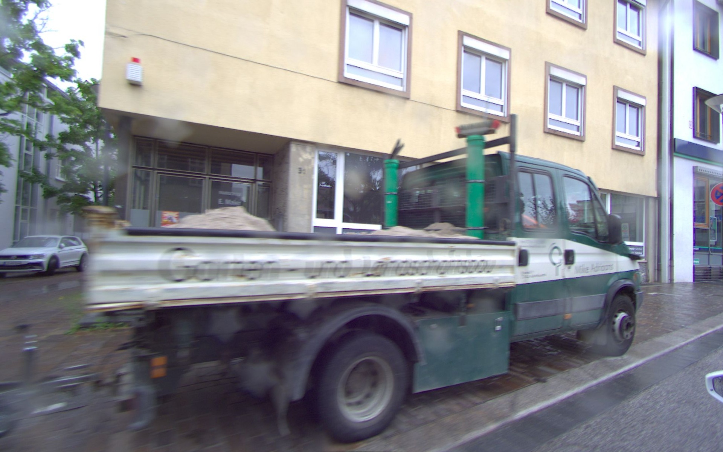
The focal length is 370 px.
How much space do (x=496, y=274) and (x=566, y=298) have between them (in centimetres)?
137

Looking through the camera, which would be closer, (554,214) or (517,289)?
(517,289)

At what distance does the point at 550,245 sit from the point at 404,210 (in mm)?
1788

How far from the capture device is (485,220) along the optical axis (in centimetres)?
366

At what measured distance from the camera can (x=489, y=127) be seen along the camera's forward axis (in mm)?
3556

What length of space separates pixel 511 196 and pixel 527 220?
0.41 m

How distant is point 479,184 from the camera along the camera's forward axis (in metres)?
3.65

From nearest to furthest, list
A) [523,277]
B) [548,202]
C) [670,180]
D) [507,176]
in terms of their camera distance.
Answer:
1. [507,176]
2. [523,277]
3. [548,202]
4. [670,180]

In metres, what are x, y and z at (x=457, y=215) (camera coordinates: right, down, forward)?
(1.00, -0.14, 3.97)

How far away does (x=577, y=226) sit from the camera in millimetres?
4257

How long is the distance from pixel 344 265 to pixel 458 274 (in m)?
1.04

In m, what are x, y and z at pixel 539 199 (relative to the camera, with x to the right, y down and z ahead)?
(1.84, -0.30, 3.89)

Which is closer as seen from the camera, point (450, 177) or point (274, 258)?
point (274, 258)

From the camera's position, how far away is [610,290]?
171 inches

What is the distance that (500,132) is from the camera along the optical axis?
11.4 feet

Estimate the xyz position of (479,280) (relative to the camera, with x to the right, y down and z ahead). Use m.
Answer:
(0.98, 0.42, 3.14)

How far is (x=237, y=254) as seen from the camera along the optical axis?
2.13m

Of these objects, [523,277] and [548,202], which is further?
[548,202]

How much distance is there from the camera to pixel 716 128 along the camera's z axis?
14271 millimetres

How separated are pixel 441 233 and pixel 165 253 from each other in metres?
2.24

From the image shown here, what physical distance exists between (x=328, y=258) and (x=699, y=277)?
16.4 m

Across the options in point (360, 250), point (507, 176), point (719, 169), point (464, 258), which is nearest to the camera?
point (360, 250)

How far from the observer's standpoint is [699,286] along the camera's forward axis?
10.6m
